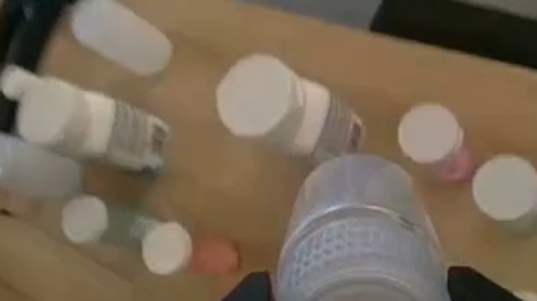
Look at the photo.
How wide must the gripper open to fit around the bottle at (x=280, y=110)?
Around 33 mm
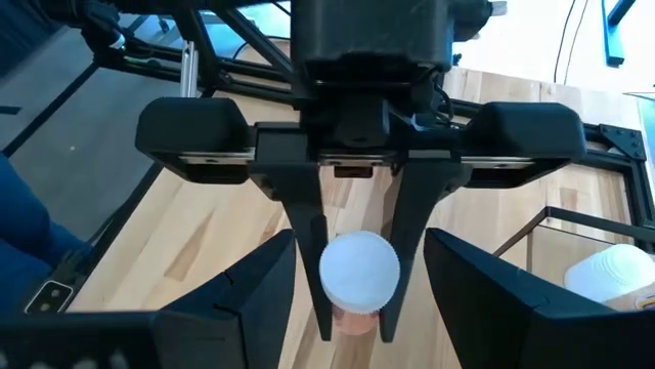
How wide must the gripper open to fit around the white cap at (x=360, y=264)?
Around 26 mm
